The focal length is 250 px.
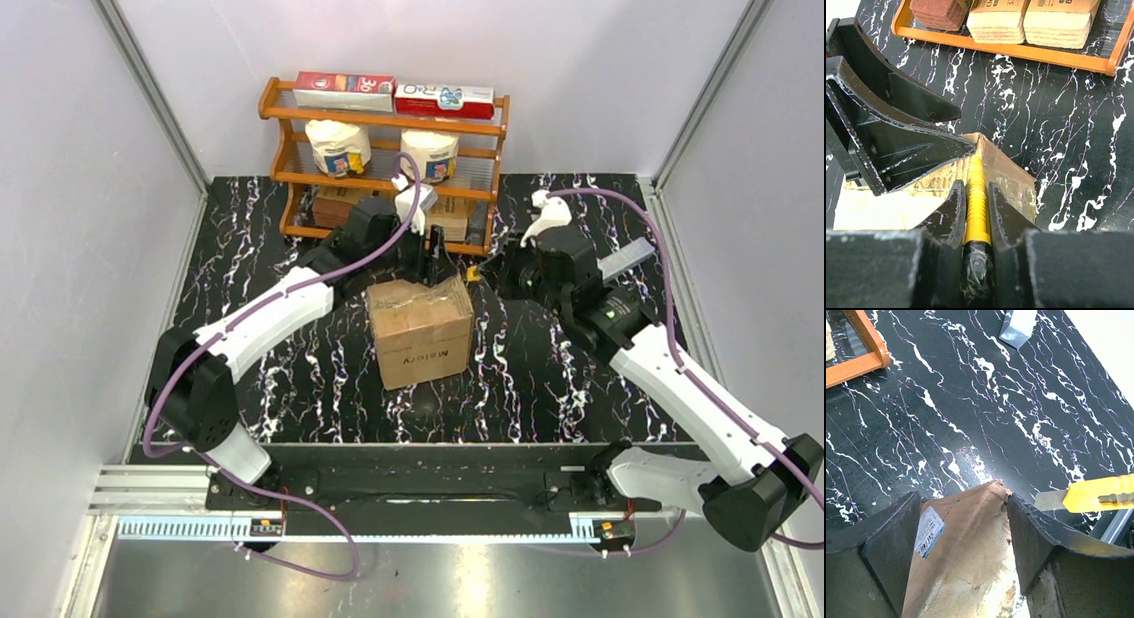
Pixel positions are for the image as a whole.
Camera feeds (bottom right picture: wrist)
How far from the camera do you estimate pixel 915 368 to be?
1.227 feet

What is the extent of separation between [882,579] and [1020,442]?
0.372 meters

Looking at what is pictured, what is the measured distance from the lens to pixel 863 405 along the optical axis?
332 millimetres

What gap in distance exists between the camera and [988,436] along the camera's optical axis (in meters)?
0.407

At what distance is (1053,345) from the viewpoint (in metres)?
0.511

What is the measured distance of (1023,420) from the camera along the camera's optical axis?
1.453 ft

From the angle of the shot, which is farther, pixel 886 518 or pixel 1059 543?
pixel 886 518

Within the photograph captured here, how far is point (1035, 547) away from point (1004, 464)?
319 millimetres

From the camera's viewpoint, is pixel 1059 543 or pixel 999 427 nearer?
pixel 1059 543

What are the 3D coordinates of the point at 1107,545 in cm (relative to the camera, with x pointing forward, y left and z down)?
(7.6, -3.8, 2.4)

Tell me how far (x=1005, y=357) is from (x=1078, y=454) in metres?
0.225

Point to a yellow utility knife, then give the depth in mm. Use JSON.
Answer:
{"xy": [1119, 491], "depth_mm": 125}

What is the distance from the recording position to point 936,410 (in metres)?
0.376

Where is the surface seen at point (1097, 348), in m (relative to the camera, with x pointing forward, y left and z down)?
(0.572, -0.263, -0.258)

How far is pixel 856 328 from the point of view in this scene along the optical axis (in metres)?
0.338

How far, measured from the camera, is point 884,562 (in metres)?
0.085

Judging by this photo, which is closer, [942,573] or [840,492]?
[942,573]

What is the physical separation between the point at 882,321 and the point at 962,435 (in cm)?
20.8
